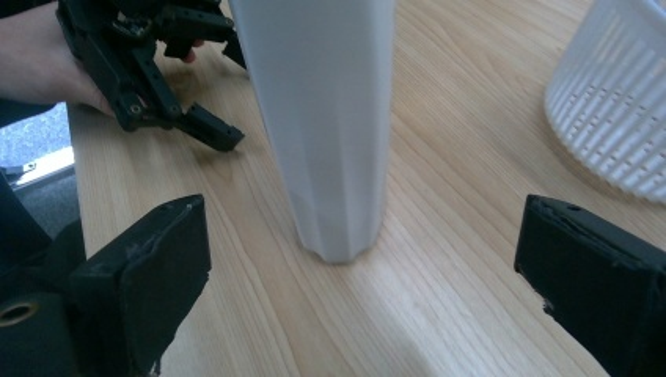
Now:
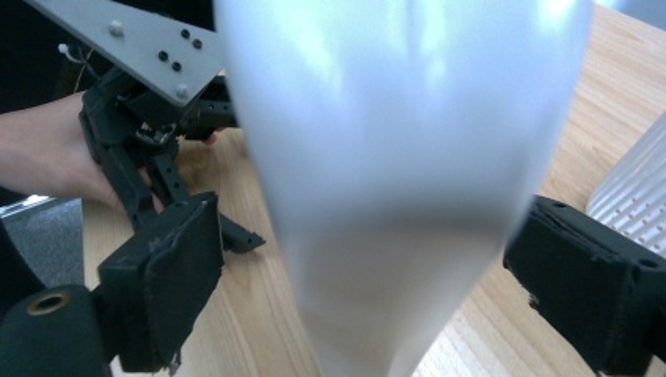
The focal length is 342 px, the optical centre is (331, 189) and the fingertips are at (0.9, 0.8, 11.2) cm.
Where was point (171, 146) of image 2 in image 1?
[149, 43]
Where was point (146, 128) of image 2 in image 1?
[122, 19]
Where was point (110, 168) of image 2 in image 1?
[90, 57]
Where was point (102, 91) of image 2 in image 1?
out of view
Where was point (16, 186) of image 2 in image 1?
[2, 89]
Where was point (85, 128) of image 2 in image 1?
[63, 22]
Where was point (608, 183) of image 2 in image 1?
[561, 73]
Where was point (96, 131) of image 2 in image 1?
[73, 18]
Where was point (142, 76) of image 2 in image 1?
out of view
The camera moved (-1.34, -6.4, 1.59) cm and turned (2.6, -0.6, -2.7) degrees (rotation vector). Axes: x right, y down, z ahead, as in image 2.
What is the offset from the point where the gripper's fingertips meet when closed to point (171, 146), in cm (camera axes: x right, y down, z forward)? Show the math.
In image 1: (149, 43)
Lens distortion: small
With the camera's turn undone = (149, 43) rotated by (-2.6, 0.6, 2.7) degrees = (163, 54)
Disparity in y = 54 − 146 = -92 px
Pixels from centre = 54 − 189 = -135 px
Depth = (focal length × move down − pixels from centre × move ahead) / disparity = (342 × (-6.4) − (-135) × 1.59) / (-92) = (-2188.8 − (-214.65)) / (-92) = -1974.15 / (-92) = 21.5 cm
Right of the camera = (x − centre x) × depth / focal length = (171 − 331) × 21.5 / 342 = -10.1 cm
Down from the camera = (y − centre y) × depth / focal length = (146 − 189) × 21.5 / 342 = -2.7 cm
From the fingertips = (right, down, depth) − fingertips = (-10.1, -2.7, 21.5) − (0.9, 0.8, 11.2) = (-11.0, -3.5, 10.3) cm
Is that point where the fingertips would close? no
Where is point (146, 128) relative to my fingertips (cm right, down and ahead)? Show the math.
In image 1: (122, 19)
Lens distortion: small
With the camera's turn undone = (122, 19) rotated by (-2.6, 0.6, 2.7) degrees = (139, 30)
Disparity in y = 30 − 128 = -98 px
Pixels from centre = 30 − 189 = -159 px
Depth = (focal length × move down − pixels from centre × move ahead) / disparity = (342 × (-6.4) − (-159) × 1.59) / (-98) = (-2188.8 − (-252.81)) / (-98) = -1935.99 / (-98) = 19.8 cm
Right of the camera = (x − centre x) × depth / focal length = (146 − 331) × 19.8 / 342 = -10.7 cm
Down from the camera = (y − centre y) × depth / focal length = (128 − 189) × 19.8 / 342 = -3.5 cm
From the fingertips = (right, down, depth) − fingertips = (-10.7, -3.5, 19.8) − (0.9, 0.8, 11.2) = (-11.6, -4.3, 8.6) cm
Is that point where the fingertips would close? no
